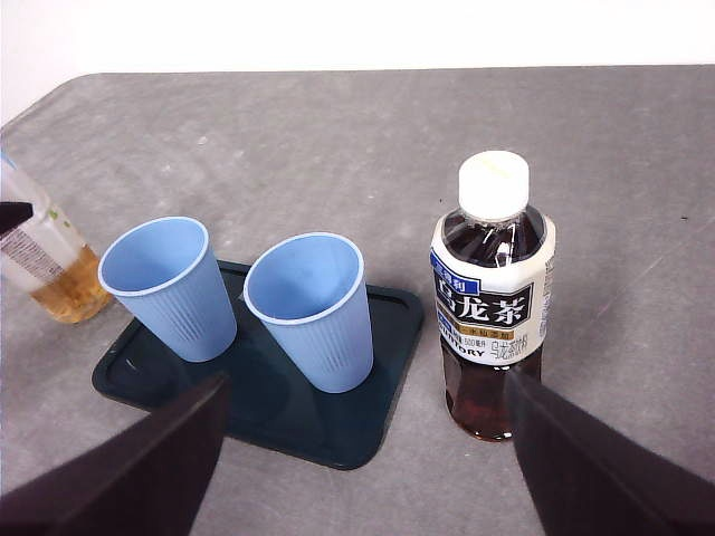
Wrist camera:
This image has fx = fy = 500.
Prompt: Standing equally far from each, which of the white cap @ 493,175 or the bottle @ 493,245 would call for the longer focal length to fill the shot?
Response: the white cap

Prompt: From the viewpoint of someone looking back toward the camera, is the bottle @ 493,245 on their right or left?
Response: left

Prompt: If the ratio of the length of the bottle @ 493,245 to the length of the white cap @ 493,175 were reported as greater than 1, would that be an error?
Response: no

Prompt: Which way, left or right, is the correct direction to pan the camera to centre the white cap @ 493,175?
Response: right

